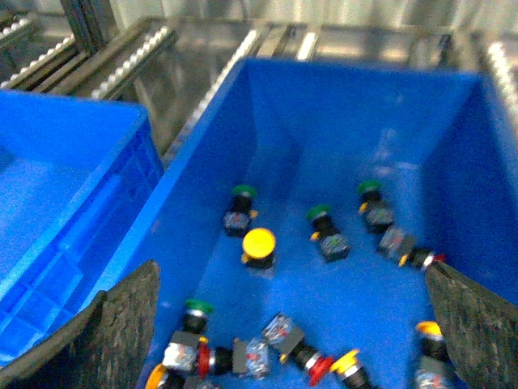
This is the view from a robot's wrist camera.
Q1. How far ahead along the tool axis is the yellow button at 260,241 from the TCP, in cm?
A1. 24.5 cm

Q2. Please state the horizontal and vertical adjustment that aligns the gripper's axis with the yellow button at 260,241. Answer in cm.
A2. left by 0.4 cm; down by 17.7 cm

